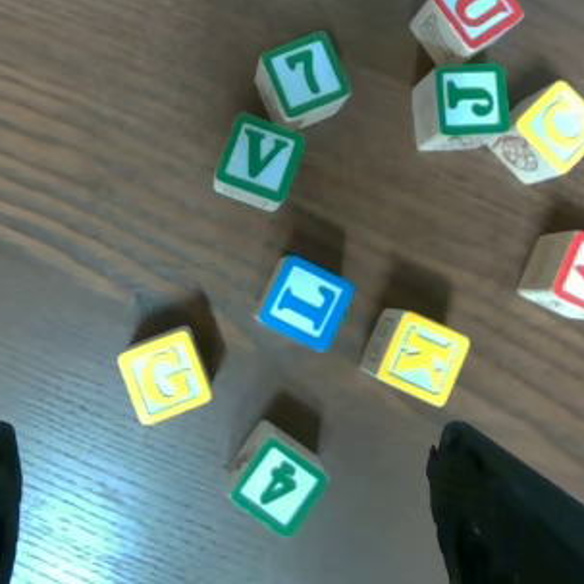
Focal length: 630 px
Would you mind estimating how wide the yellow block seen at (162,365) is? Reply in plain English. My estimate is 3.1 cm.
